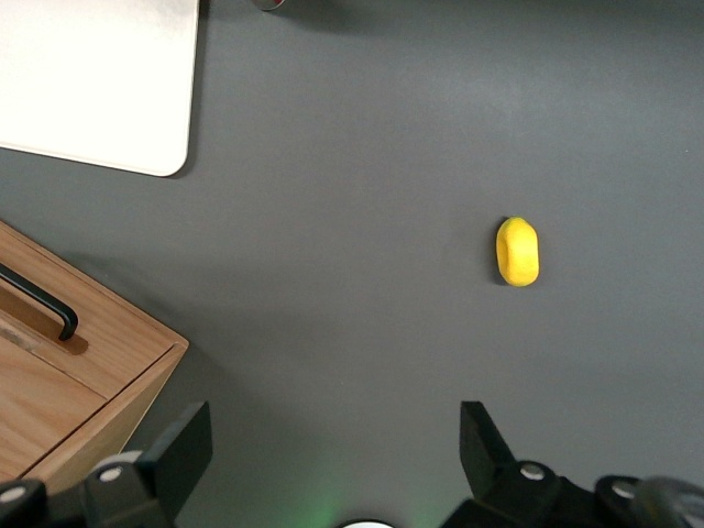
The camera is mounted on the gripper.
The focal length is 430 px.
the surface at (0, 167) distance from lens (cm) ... 53
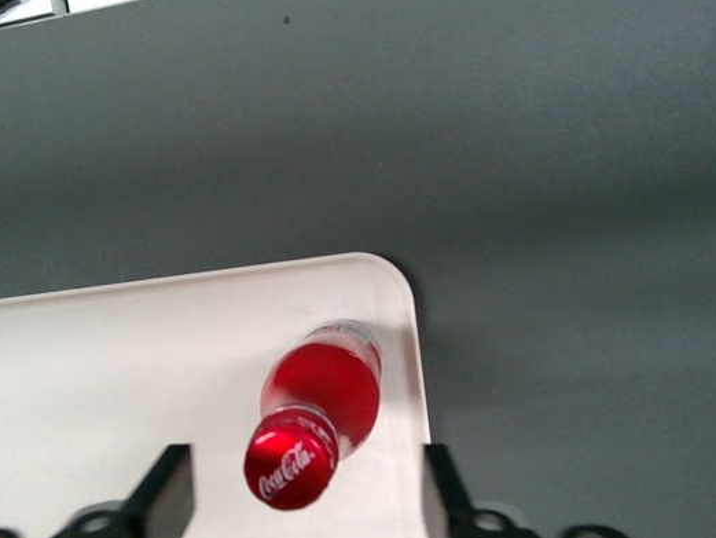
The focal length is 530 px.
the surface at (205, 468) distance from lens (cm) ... 34
